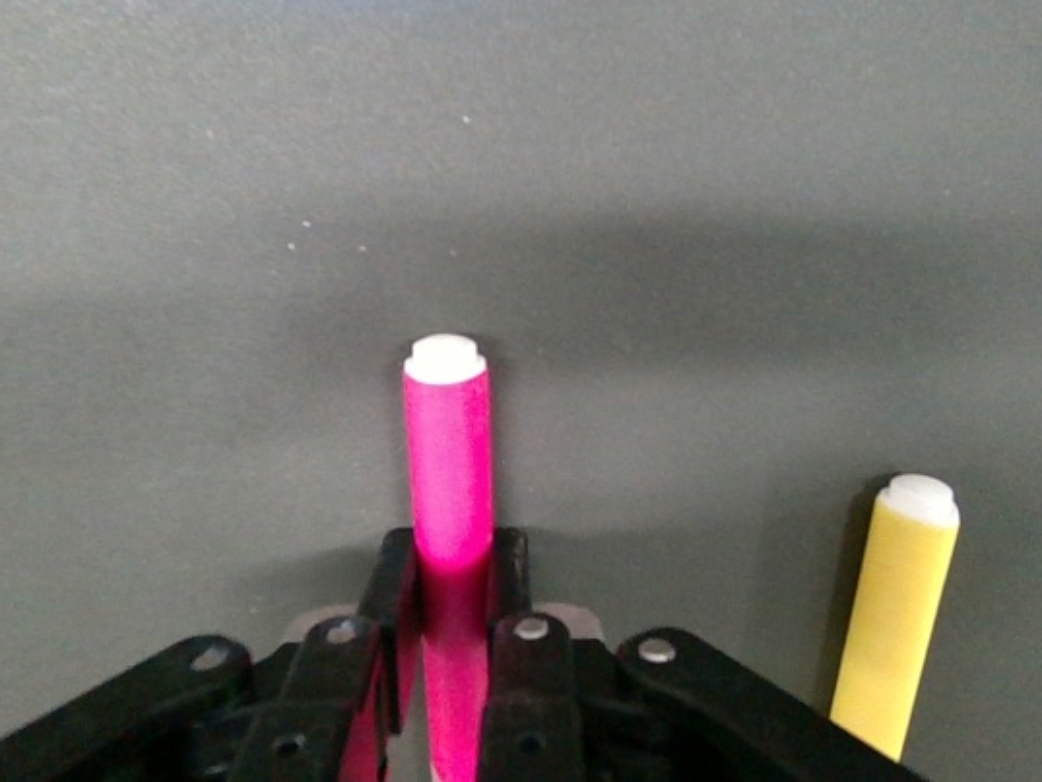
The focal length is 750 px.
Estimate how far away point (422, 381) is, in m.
0.136
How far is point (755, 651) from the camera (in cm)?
17.3
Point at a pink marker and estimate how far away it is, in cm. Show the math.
Pixel: (445, 373)
Opposite edges: (419, 559), (487, 556)
Span in pixels = sqrt((487 - 419)^2 + (559 - 556)^2) = 68 px
Actual span: about 1.3 cm
Distance from the camera = focal length * actual span / span in pixels = 750 * 1.3 / 68 = 14.3 cm
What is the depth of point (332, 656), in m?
0.112
